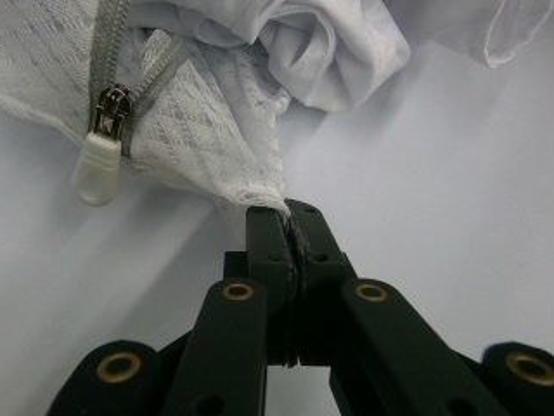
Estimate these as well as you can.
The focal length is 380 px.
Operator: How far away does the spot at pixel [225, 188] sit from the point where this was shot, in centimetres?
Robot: ~9.0 centimetres
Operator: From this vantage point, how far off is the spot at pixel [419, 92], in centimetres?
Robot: ~15.9 centimetres
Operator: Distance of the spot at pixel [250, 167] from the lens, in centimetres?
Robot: ~9.2 centimetres
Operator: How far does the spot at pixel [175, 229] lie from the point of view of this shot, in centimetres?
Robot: ~11.7 centimetres
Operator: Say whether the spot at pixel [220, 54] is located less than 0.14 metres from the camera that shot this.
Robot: Yes
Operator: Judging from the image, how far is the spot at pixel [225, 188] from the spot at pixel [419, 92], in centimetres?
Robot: ~10.8 centimetres
